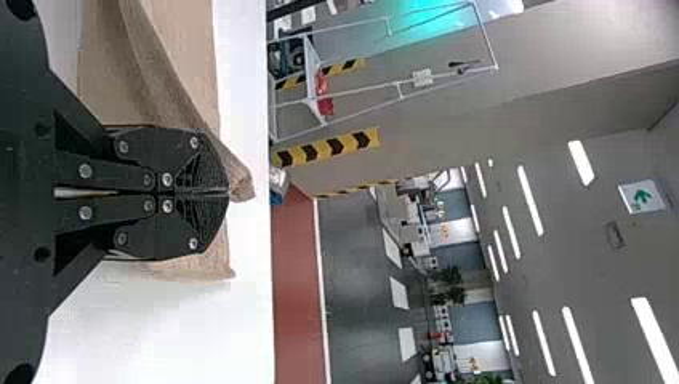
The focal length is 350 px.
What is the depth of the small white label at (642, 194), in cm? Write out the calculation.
Actual size: about 23.5 cm
Edges: (639, 181), (646, 212)
Size in pixels = sqrt((646 - 639)^2 + (212 - 181)^2) = 32 px
Depth = focal length * actual size / size in pixels = 350 * 23.5 / 32 = 257.0 cm
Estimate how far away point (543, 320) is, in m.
6.805
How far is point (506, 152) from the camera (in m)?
2.684
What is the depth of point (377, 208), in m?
6.681
